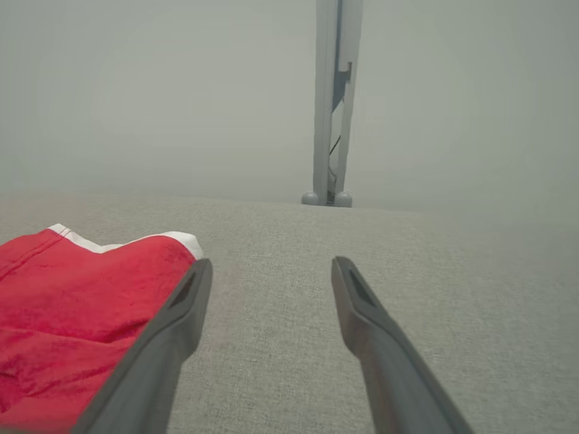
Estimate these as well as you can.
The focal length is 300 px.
Prompt: Find the difference in distance from the camera, the point at (321, 50) versus the point at (350, 416). Answer in cm. A rough figure will do. Answer in JSON.
Response: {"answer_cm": 38}

Prompt: I'm trying to figure out if the point at (244, 225) or the point at (453, 23) is closer to the camera. Which? Answer in JSON.
Response: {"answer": "point at (244, 225)"}

Prompt: What's the camera depth reading for the point at (548, 157), in cm? A rough figure will do. Answer in JSON.
Response: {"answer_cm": 59}

Prompt: Estimate how far from the lens the point at (58, 43) is. Answer in cm. A rough figure will do. Answer in JSON.
Response: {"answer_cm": 59}

Prompt: From the camera, how far is the point at (298, 247), in cm? A rough figure will do. Answer in JSON.
Response: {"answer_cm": 32}

Prompt: Estimate how far the point at (548, 157) lies from the point at (298, 247) in the physical scene. Answer in cm. A rough figure will do. Answer in JSON.
Response: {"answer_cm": 57}

